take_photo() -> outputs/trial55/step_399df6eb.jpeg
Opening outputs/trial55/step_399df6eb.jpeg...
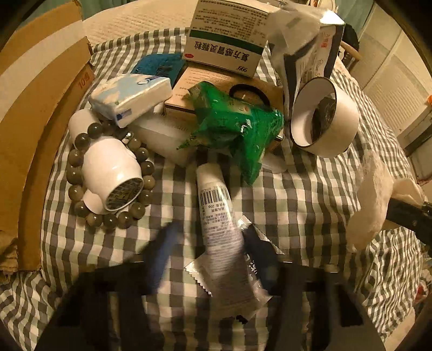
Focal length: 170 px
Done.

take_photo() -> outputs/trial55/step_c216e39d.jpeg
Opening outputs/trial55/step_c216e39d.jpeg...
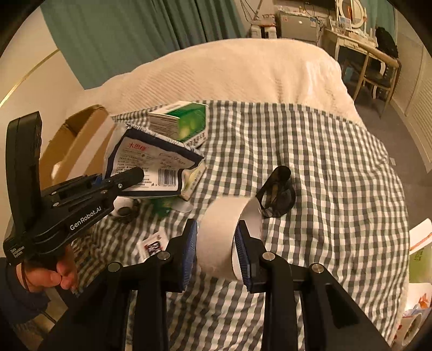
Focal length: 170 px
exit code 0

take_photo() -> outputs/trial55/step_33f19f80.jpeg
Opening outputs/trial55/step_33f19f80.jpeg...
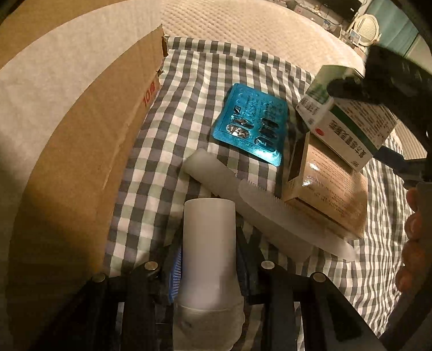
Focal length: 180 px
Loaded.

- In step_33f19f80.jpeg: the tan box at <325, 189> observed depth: 5.0 inches.
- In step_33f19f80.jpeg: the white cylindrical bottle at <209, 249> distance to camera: 3.4 inches.
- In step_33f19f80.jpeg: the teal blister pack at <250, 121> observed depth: 6.4 inches.
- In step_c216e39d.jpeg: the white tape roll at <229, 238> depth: 4.4 inches.
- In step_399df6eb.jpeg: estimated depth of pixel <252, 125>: 3.7 inches.
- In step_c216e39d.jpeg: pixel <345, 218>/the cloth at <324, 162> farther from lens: The cloth at <324, 162>.
